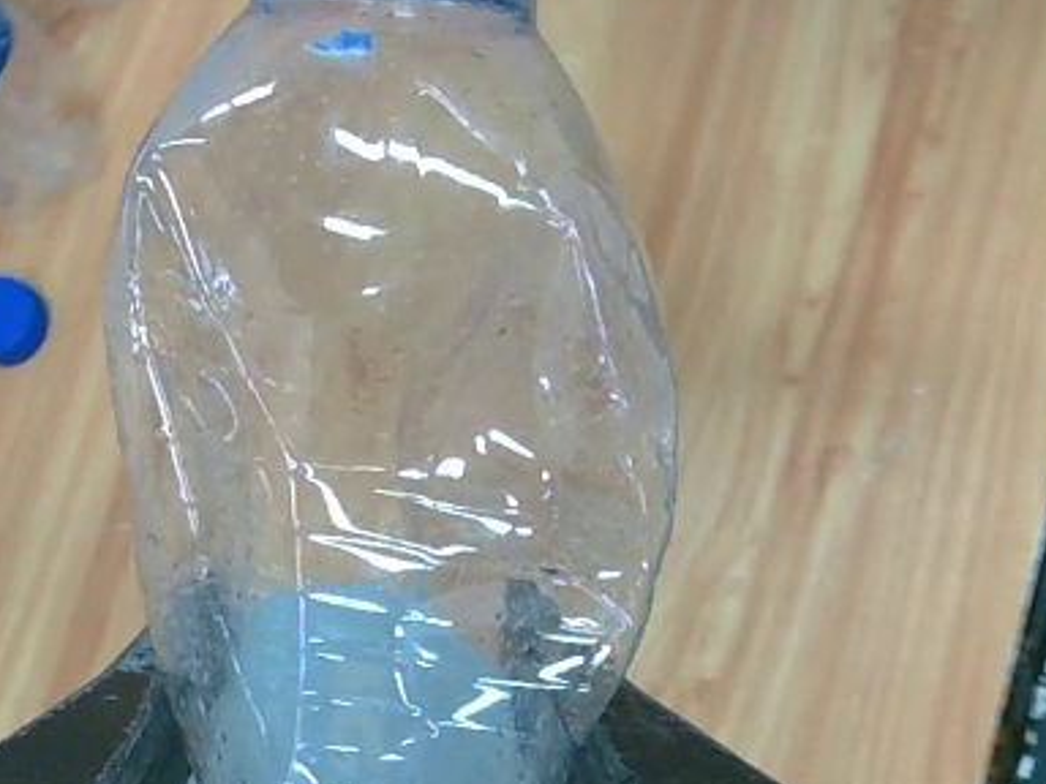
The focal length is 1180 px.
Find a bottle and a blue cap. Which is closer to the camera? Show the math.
Bottle: pixel (390, 338), depth ≈ 9.3 cm
Blue cap: pixel (4, 311), depth ≈ 40.6 cm
Compare the depths: 9.3 < 40.6
Closer: bottle
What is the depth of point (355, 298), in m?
0.09
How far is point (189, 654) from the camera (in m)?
0.10
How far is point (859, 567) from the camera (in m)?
0.33
